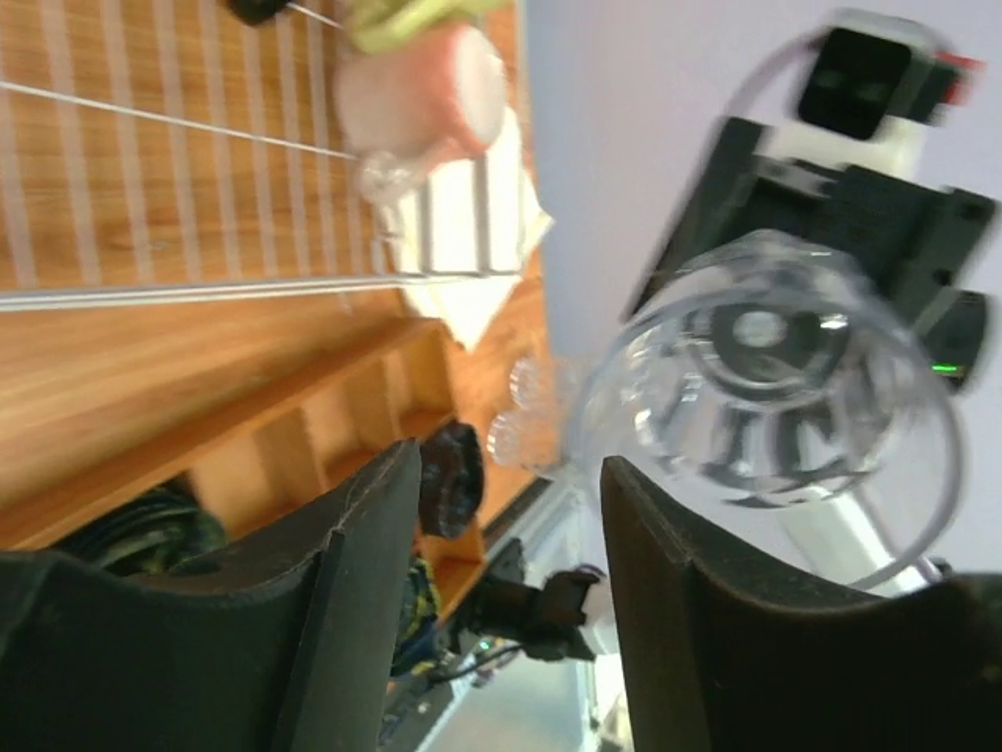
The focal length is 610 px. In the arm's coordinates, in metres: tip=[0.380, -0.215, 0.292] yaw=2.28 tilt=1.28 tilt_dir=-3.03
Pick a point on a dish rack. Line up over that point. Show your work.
Dish rack: pixel (179, 168)
Going straight down, the gripper lands: left of the image
Offset right in the image: about 0.084 m
Offset up in the image: about 0.150 m
Image right, in the arm's axes = (cos(yaw), sin(yaw)) = (cos(2.28), sin(2.28)) = (-0.651, 0.759)
Image up, in the arm's axes = (-sin(yaw), cos(yaw)) = (-0.759, -0.651)
Move = offset right * image right + offset up * image up = 0.084 * (-0.651, 0.759) + 0.150 * (-0.759, -0.651) = (-0.169, -0.034) m
Goal = tip + move = (0.380, -0.215) + (-0.169, -0.034) = (0.211, -0.249) m
Length of the move = sqrt((-0.169)^2 + (-0.034)^2) = 0.172 m
Lined up already (within 0.02 m)? 0.172 >= 0.02, so no
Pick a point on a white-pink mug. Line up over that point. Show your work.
White-pink mug: pixel (418, 105)
Going straight down, the gripper lands: left of the image
Offset right in the image: about 0.173 m
Offset up in the image: about 0.203 m
Image right, in the arm's axes = (cos(yaw), sin(yaw)) = (cos(2.28), sin(2.28)) = (-0.651, 0.759)
Image up, in the arm's axes = (-sin(yaw), cos(yaw)) = (-0.759, -0.651)
Move = offset right * image right + offset up * image up = 0.173 * (-0.651, 0.759) + 0.203 * (-0.759, -0.651) = (-0.267, -0.001) m
Goal = tip + move = (0.380, -0.215) + (-0.267, -0.001) = (0.113, -0.216) m
Length of the move = sqrt((-0.267)^2 + (-0.001)^2) = 0.267 m
Lined up already (within 0.02 m)? 0.267 >= 0.02, so no
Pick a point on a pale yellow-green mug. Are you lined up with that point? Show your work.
Pale yellow-green mug: pixel (384, 32)
Going straight down, the gripper lands: left of the image
Offset right in the image: about 0.154 m
Offset up in the image: about 0.246 m
Image right, in the arm's axes = (cos(yaw), sin(yaw)) = (cos(2.28), sin(2.28)) = (-0.651, 0.759)
Image up, in the arm's axes = (-sin(yaw), cos(yaw)) = (-0.759, -0.651)
Move = offset right * image right + offset up * image up = 0.154 * (-0.651, 0.759) + 0.246 * (-0.759, -0.651) = (-0.287, -0.043) m
Goal = tip + move = (0.380, -0.215) + (-0.287, -0.043) = (0.093, -0.258) m
Length of the move = sqrt((-0.287)^2 + (-0.043)^2) = 0.290 m
Lined up (within 0.02 m)? 0.290 >= 0.02, so no
